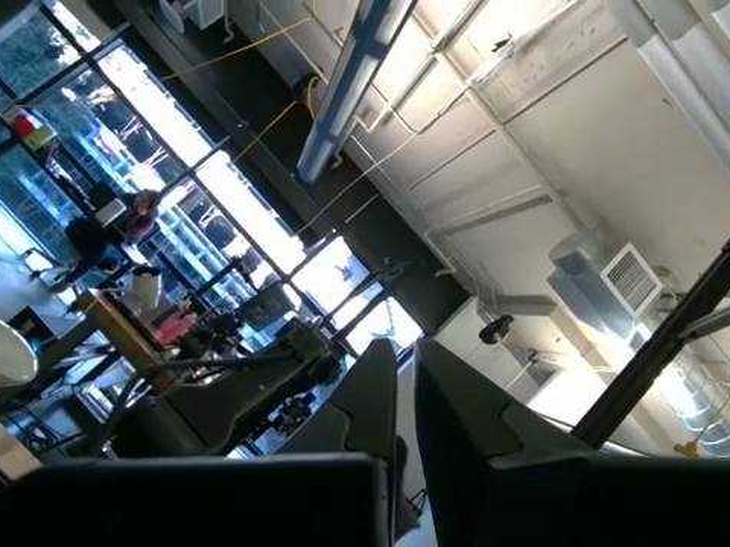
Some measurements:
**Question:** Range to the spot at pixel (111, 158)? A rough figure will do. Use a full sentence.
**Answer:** Measured from the camera, the spot at pixel (111, 158) is 385 cm away.

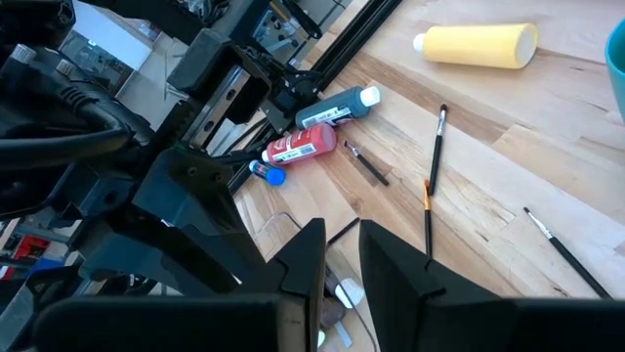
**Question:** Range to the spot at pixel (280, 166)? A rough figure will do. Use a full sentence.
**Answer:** Measured from the camera, the spot at pixel (280, 166) is 64 cm away.

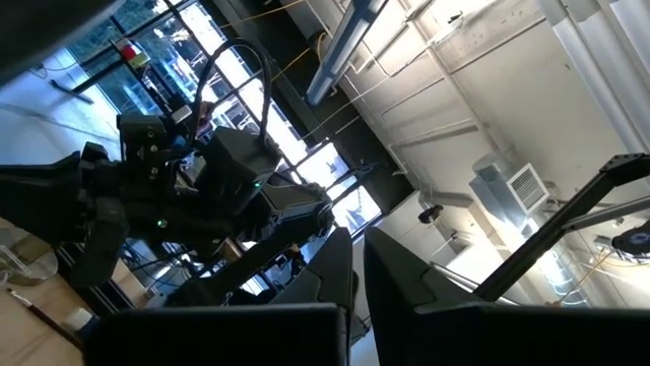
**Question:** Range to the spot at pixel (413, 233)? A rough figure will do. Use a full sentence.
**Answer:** Measured from the camera, the spot at pixel (413, 233) is 459 cm away.

